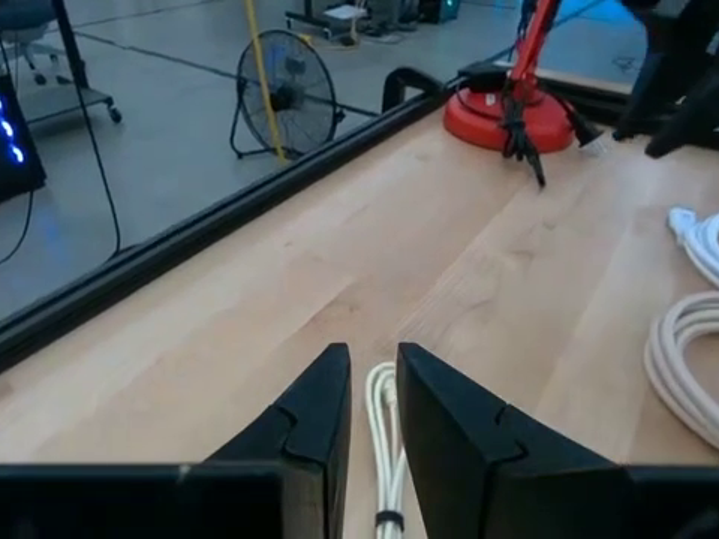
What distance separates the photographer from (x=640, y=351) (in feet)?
1.01

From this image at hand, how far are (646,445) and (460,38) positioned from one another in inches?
186.53

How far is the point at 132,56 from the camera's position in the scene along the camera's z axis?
370.3cm

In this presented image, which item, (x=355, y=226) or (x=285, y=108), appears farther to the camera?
(x=285, y=108)

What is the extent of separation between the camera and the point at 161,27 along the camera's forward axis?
4.36 metres

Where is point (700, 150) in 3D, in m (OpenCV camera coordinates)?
(0.371, -0.130, 0.553)

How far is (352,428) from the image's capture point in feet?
0.83

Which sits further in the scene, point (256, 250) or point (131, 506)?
point (256, 250)

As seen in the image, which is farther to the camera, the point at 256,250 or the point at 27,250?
the point at 27,250

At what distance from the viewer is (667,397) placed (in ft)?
0.92

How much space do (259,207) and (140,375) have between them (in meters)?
0.18

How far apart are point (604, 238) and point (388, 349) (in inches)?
8.77

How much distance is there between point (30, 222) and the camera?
1.88 meters

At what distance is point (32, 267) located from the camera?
165.9 cm

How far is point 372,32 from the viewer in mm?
4410

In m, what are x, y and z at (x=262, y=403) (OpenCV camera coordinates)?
(-0.053, 0.073, 0.261)

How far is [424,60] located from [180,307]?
394.0 cm

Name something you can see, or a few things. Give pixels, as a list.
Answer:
- thin cable (384, 448)
